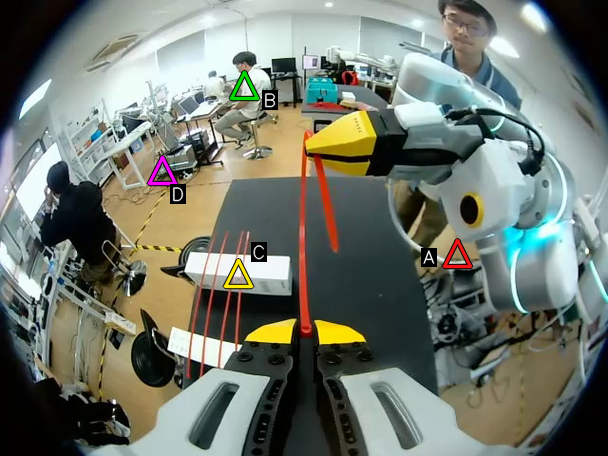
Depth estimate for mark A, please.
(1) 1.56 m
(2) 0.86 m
1

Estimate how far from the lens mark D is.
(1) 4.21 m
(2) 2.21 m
2

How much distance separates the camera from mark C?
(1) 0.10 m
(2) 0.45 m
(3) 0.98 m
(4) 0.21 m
2

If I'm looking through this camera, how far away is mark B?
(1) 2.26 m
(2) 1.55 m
2

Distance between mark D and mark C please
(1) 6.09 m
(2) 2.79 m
2

